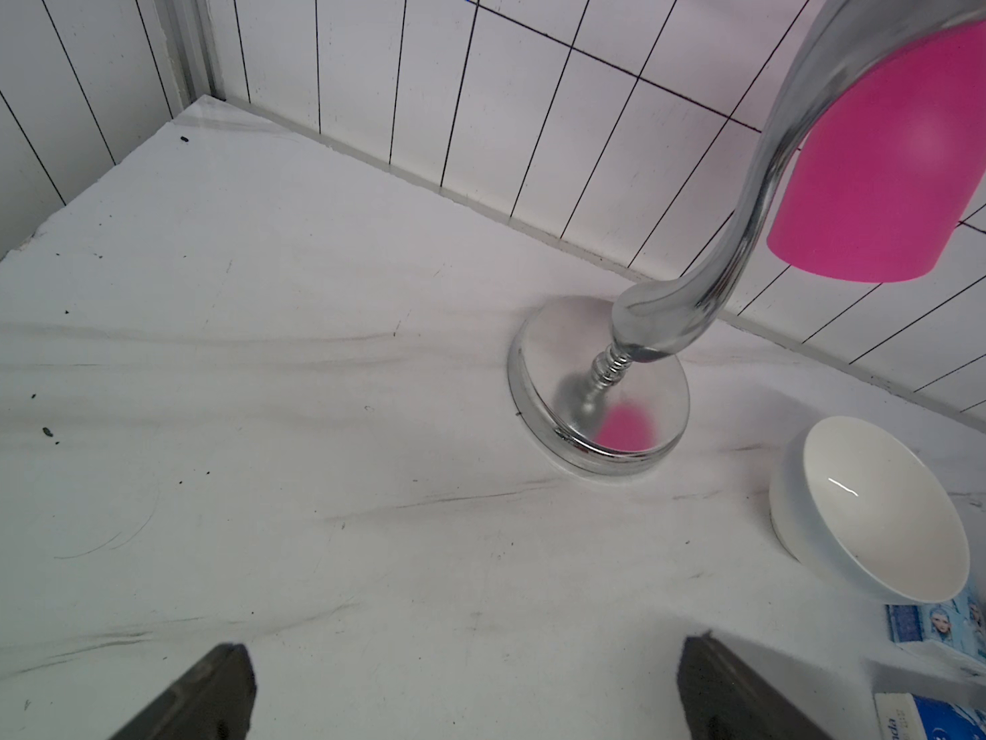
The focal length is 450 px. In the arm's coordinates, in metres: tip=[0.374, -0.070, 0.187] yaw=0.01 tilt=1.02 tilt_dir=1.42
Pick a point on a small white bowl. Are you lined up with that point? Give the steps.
Small white bowl: pixel (865, 516)
Spot straight below the gripper: (365, 674)
Offset right in the image ≈ 0.376 m
Offset up in the image ≈ 0.099 m
Image right, in the arm's axes = (cos(yaw), sin(yaw)) = (cos(0.01), sin(0.01)) = (1.000, 0.010)
Image up, in the arm's axes = (-sin(yaw), cos(yaw)) = (-0.010, 1.000)
Move = offset right × image right + offset up × image up = 0.376 × (1.000, 0.010) + 0.099 × (-0.010, 1.000) = (0.375, 0.103) m
New position = tip + move = (0.374, -0.070) + (0.375, 0.103) = (0.749, 0.033) m
Length of the move = √(0.375² + 0.103²) = 0.389 m
Lined up (within 0.02 m)? 0.389 ≥ 0.02, so no
